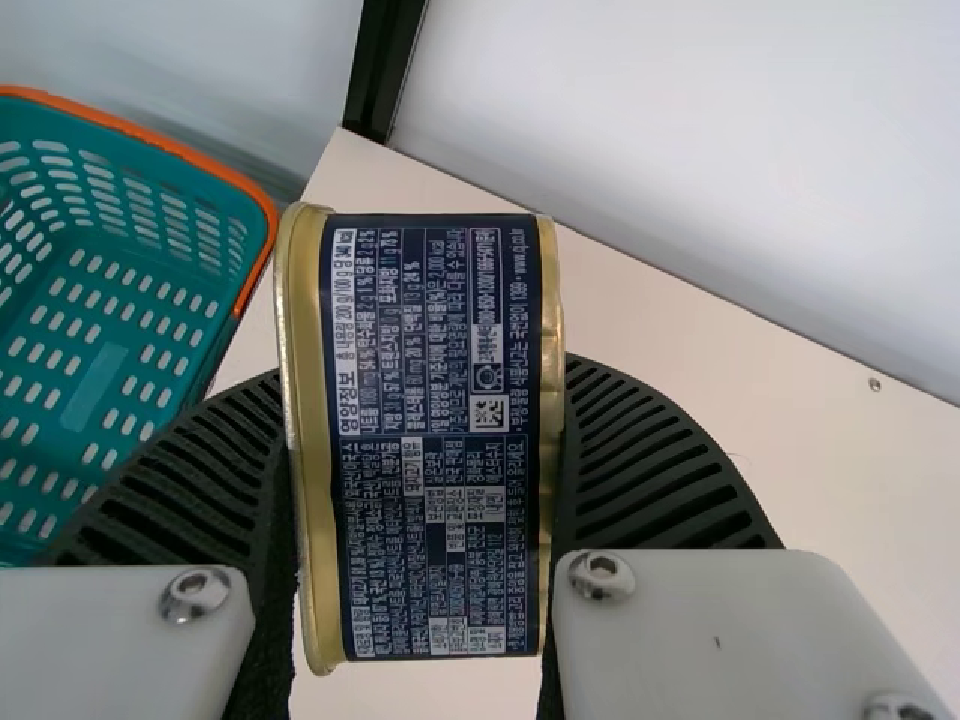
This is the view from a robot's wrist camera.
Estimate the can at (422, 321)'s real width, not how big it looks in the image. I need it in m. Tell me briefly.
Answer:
Best guess: 0.047 m.
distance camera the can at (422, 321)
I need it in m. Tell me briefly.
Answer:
Depth: 0.098 m.
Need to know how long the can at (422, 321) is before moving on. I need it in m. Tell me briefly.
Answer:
Maybe 0.082 m.
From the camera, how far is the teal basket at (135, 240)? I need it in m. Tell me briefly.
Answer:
Around 0.625 m.
